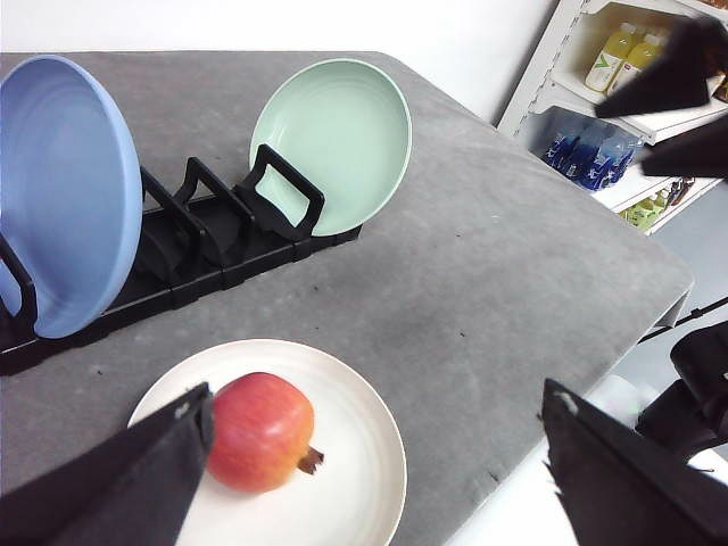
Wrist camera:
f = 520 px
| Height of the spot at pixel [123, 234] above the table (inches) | 5.4 |
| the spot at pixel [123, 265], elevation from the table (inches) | 4.6 |
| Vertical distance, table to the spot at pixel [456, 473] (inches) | 0.0 |
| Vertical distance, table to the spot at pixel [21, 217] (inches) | 2.0 |
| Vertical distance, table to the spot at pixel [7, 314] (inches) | 0.9 |
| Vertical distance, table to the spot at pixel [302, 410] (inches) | 2.3 |
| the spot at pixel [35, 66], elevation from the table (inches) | 6.7 |
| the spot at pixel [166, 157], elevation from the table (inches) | 0.0 |
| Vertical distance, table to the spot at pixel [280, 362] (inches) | 0.6 |
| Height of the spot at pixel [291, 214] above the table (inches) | 1.0 |
